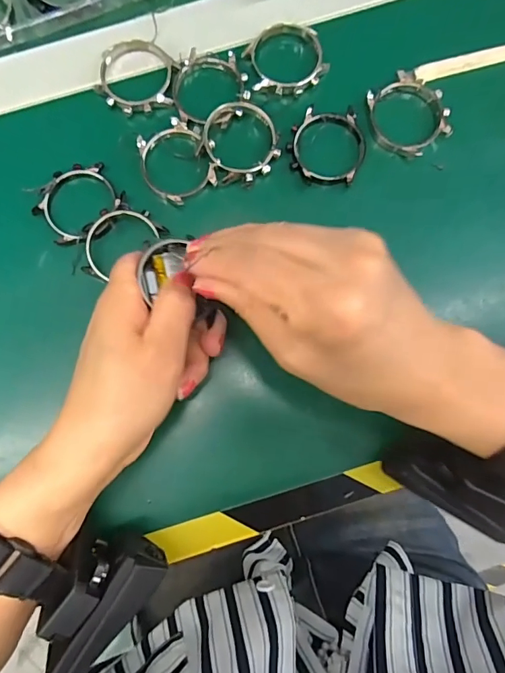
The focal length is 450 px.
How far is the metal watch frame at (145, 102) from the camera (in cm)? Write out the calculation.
Edge pixels: (99, 66), (177, 67)
Physical span: about 5.1 cm
Span in the image = sqrt((177 - 99)^2 + (67 - 66)^2) = 78 px
Distance from the camera = focal length * physical span / span in the image = 450 * 5.1 / 78 = 29.4 cm
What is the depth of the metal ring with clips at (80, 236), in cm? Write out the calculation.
Edge pixels: (33, 214), (102, 163)
Physical span: about 5.4 cm
Span in the image = sqrt((102 - 33)^2 + (214 - 163)^2) = 86 px
Distance from the camera = focal length * physical span / span in the image = 450 * 5.4 / 86 = 28.3 cm
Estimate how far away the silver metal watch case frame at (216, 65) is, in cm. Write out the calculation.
Edge pixels: (195, 47), (195, 125)
Physical span: about 5.0 cm
Span in the image = 125 - 47 = 78 px
Distance from the camera = focal length * physical span / span in the image = 450 * 5.0 / 78 = 28.8 cm
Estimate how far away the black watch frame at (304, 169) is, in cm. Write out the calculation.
Edge pixels: (327, 112), (327, 185)
Physical span: about 4.6 cm
Span in the image = 185 - 112 = 73 px
Distance from the camera = focal length * physical span / span in the image = 450 * 4.6 / 73 = 28.4 cm
